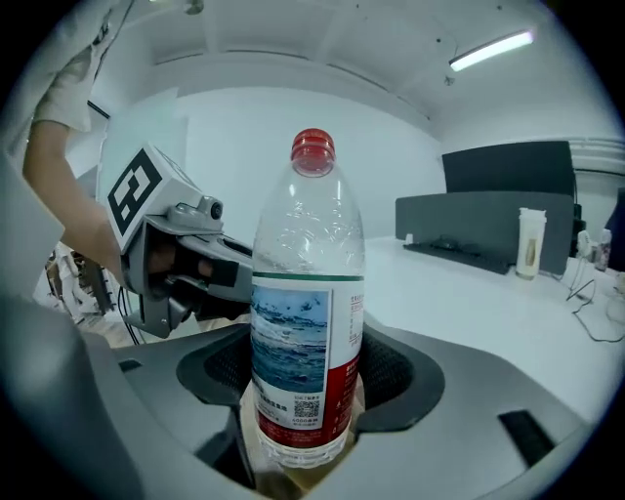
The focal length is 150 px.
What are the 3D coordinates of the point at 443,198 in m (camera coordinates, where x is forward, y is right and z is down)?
(0.488, 0.572, -0.232)

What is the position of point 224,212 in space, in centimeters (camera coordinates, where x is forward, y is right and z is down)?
(121.5, -79.5, -36.7)

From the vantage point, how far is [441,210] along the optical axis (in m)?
0.509

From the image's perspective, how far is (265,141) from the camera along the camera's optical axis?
1.203m

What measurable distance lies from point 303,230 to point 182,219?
0.403 feet

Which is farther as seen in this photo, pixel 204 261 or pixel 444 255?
pixel 444 255

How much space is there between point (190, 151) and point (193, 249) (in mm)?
1685

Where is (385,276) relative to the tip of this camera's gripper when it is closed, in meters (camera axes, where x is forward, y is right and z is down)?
(0.277, 0.214, 0.015)

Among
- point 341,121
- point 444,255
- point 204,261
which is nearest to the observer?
point 204,261

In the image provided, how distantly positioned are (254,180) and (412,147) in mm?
2442

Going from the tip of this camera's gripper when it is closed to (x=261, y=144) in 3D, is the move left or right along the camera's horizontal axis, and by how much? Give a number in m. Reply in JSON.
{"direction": "left", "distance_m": 0.473}

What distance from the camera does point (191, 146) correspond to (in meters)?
0.999

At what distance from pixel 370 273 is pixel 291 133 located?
1583 mm

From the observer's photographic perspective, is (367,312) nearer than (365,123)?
Yes

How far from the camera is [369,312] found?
0.803 feet

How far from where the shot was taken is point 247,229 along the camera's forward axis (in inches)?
51.36

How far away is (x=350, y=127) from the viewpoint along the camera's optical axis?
4.758 ft

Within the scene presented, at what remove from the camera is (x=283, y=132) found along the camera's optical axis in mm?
1238

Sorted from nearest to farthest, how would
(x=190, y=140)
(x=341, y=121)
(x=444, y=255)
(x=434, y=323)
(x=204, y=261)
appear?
(x=204, y=261)
(x=434, y=323)
(x=444, y=255)
(x=190, y=140)
(x=341, y=121)

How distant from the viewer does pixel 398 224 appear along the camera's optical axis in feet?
2.563

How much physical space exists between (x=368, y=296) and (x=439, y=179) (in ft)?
10.669

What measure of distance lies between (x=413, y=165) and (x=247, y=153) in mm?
2333

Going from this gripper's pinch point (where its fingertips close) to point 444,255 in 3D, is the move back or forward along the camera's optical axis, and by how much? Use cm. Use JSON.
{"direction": "forward", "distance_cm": 33.5}

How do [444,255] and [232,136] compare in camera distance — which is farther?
[232,136]

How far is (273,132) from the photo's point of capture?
1211 millimetres

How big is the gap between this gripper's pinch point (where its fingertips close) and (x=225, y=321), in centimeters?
166.3

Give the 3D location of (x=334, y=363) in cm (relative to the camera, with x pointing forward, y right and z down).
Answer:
(5.4, 1.0, 4.8)
